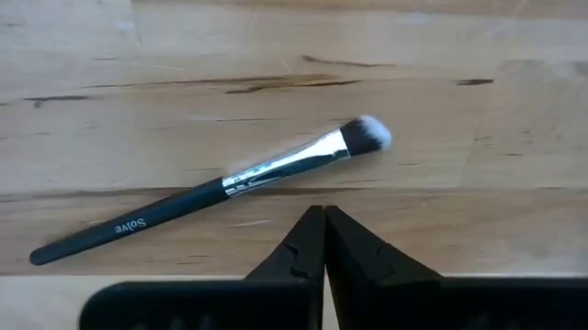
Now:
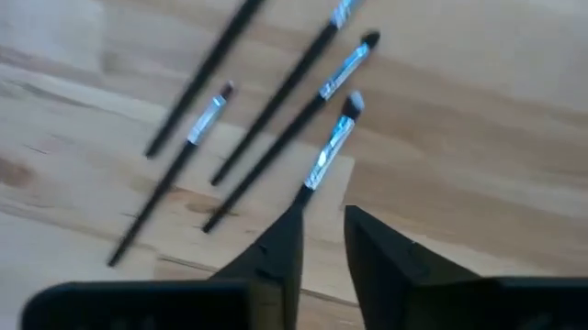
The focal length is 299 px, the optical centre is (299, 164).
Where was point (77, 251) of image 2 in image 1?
out of view
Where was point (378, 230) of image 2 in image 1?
on the gripper
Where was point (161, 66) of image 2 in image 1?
out of view
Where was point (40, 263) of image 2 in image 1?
out of view
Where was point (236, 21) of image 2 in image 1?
out of view
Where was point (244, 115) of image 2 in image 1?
out of view
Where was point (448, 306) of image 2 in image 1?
on the gripper
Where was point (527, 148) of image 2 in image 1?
out of view
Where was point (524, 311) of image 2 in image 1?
on the gripper
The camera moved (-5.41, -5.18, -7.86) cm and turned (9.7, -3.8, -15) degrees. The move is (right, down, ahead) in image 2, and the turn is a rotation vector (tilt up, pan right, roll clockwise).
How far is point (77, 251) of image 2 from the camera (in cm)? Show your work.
Match in image 1: out of view, so can't triangulate
Estimated depth ≈ 19.3 cm
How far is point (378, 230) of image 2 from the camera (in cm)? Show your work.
Match in image 1: it moves with the camera, so can't triangulate
Estimated depth ≈ 8.3 cm
